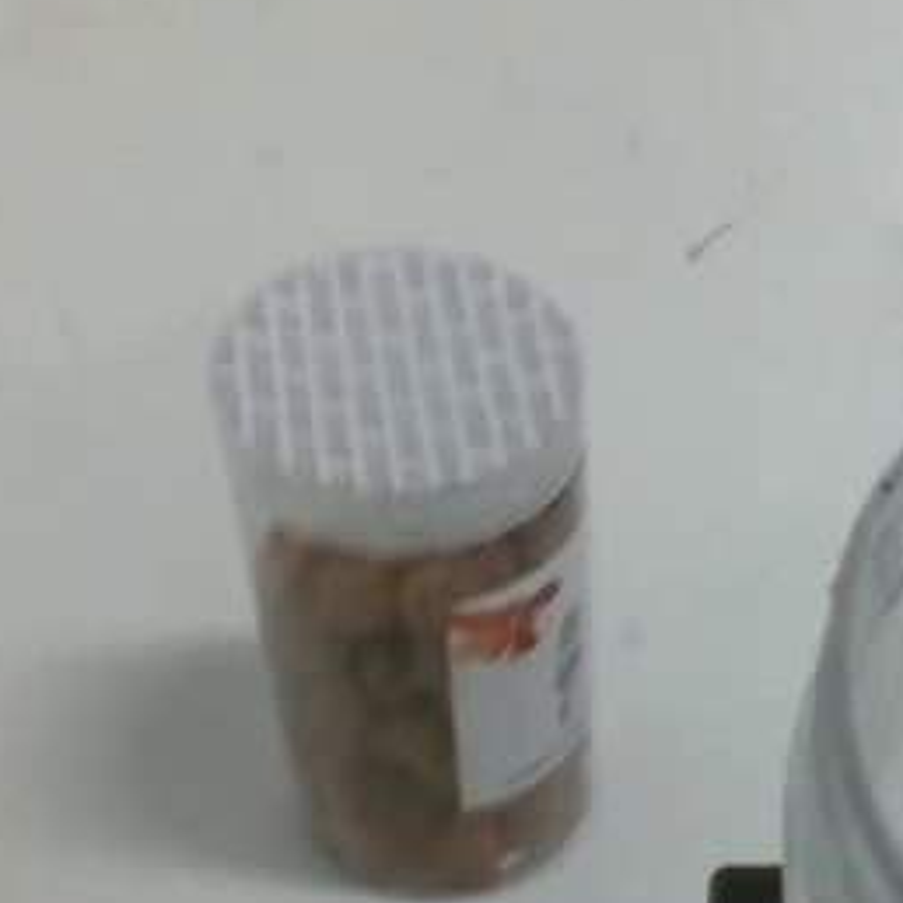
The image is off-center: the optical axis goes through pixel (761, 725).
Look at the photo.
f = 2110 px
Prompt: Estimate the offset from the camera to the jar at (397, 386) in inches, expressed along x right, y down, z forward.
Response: (-2.5, -2.3, 14.3)

